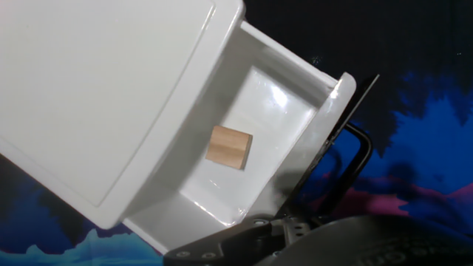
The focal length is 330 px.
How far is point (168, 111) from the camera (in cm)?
21.1
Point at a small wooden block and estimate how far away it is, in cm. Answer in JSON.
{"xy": [230, 141], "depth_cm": 26.9}
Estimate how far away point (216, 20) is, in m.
0.203
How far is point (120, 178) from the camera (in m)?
0.219
